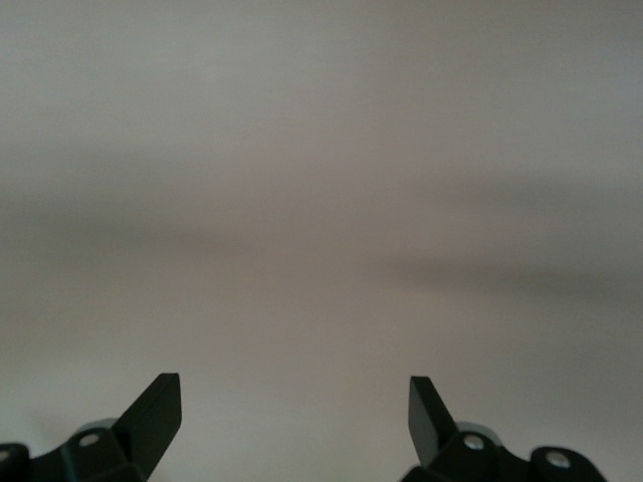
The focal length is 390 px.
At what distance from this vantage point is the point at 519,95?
0.393 metres

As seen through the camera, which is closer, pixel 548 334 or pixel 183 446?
pixel 548 334

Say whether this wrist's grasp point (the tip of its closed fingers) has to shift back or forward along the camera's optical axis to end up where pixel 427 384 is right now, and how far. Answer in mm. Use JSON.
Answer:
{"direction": "back", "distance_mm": 25}

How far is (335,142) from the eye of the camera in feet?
1.432

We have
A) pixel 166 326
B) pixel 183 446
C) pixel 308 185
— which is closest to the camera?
pixel 308 185

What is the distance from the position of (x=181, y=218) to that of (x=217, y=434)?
352 mm

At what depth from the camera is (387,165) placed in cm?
43.6

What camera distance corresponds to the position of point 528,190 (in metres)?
0.421

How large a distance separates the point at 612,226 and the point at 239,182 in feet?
1.387

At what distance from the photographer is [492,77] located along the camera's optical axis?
1.285 ft

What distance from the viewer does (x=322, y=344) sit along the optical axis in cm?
52.6

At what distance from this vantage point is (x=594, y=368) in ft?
1.561

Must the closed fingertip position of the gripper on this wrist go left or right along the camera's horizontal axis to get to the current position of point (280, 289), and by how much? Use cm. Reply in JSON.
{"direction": "left", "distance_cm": 4.6}

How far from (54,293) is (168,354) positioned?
0.625 feet

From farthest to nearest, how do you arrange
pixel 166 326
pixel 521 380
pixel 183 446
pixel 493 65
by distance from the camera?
pixel 183 446 > pixel 166 326 > pixel 521 380 > pixel 493 65

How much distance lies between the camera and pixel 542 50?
377mm

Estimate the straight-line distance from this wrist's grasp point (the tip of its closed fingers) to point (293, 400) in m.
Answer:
0.436

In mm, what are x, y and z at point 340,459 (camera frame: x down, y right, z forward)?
(330, 24, 587)

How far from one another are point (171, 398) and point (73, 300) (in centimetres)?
52.9

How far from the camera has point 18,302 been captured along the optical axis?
0.585 meters

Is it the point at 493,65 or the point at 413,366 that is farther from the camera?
the point at 413,366

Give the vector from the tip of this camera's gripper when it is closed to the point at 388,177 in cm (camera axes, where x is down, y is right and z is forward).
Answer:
(-13.4, 8.3, 27.7)

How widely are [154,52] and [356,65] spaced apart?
229mm

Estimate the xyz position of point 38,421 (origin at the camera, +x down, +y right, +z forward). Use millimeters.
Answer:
(308, -492, 664)

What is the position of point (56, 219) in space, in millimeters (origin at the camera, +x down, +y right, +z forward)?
(-32, -366, 527)

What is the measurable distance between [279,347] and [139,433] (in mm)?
431
